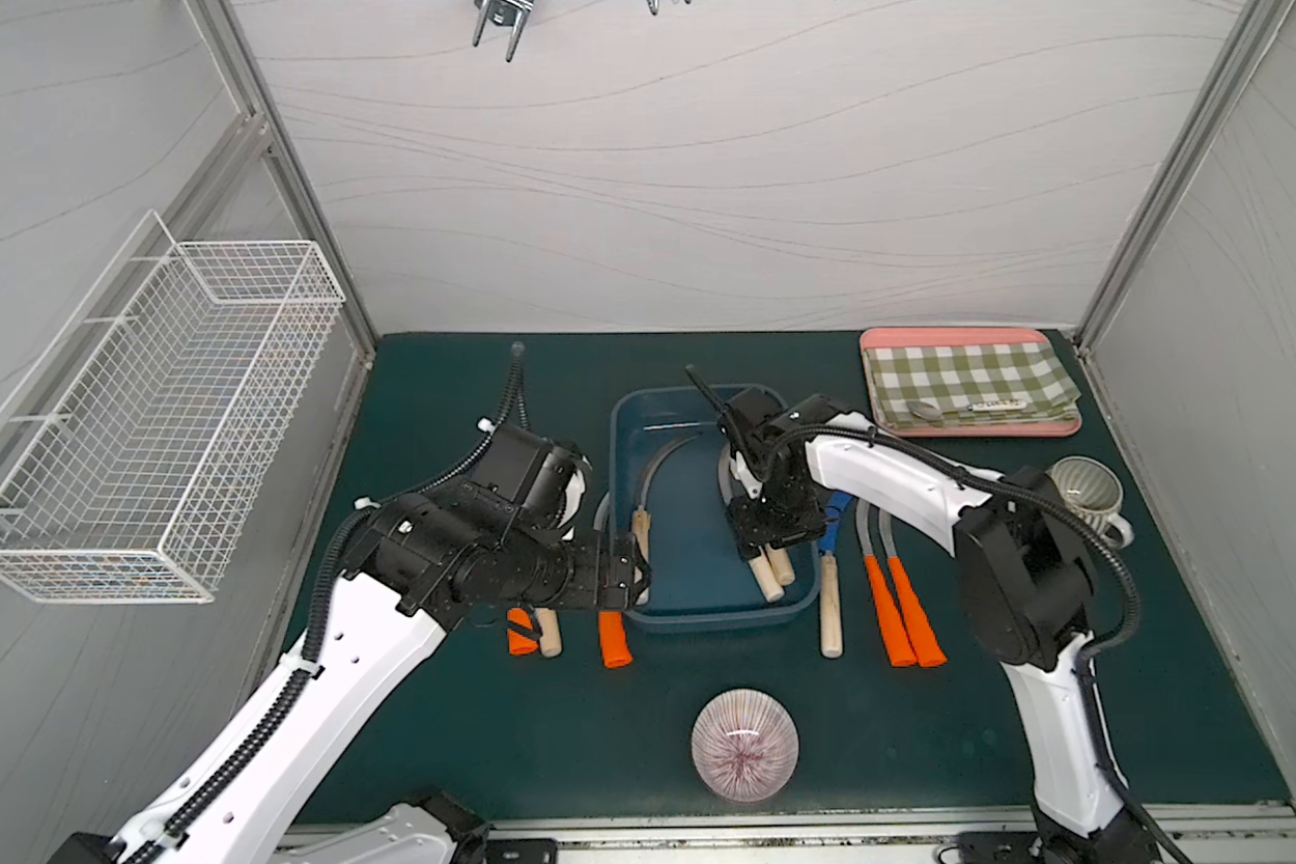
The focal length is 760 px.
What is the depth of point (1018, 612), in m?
0.554
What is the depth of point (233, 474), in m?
0.631
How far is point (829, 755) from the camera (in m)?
0.833
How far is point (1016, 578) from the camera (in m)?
0.554
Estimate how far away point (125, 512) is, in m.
0.658
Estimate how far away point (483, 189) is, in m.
1.054
